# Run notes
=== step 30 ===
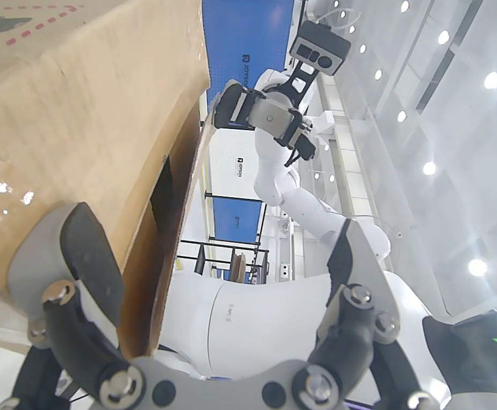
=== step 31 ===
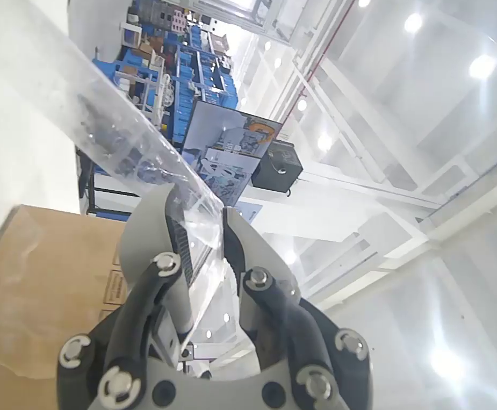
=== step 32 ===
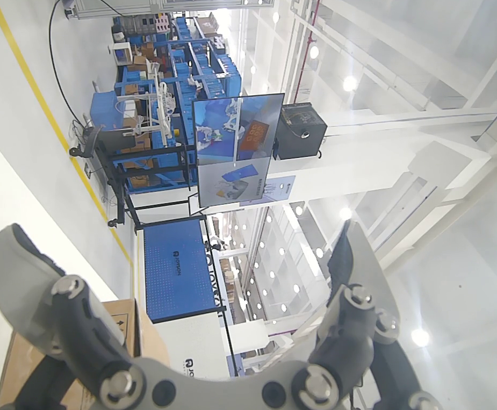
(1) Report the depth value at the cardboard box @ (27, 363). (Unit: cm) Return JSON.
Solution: {"result_cm": 26.6}
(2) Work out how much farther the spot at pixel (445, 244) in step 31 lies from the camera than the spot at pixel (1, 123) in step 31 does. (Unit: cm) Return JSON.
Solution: {"result_cm": 467.9}
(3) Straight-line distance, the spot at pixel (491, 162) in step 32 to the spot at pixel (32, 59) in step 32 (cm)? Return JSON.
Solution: {"result_cm": 596.5}
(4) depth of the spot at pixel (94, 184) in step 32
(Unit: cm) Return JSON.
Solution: {"result_cm": 233.9}
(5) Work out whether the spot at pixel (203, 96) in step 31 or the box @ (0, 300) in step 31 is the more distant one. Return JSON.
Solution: {"result": "spot at pixel (203, 96) in step 31"}
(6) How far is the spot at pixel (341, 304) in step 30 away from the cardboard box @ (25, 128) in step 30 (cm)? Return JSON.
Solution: {"result_cm": 11.0}
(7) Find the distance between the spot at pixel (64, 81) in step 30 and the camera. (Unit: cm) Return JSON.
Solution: {"result_cm": 8.1}
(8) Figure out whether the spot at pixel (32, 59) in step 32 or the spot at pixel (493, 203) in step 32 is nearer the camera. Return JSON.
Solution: {"result": "spot at pixel (32, 59) in step 32"}
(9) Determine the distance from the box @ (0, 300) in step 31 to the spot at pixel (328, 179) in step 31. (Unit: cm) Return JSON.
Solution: {"result_cm": 449.4}
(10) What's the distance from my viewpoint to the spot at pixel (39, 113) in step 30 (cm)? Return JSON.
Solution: {"result_cm": 7.1}
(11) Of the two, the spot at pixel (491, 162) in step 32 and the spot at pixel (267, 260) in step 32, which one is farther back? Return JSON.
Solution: {"result": "spot at pixel (267, 260) in step 32"}
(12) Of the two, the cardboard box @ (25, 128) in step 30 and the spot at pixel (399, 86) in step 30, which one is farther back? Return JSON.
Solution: {"result": "spot at pixel (399, 86) in step 30"}
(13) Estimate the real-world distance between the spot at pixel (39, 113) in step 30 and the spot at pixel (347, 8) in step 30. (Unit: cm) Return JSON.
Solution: {"result_cm": 865.0}
